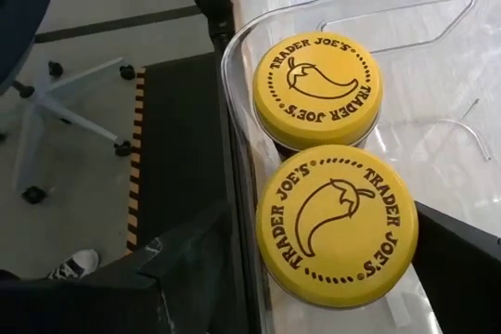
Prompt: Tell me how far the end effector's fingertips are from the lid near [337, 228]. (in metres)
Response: 0.028 metres

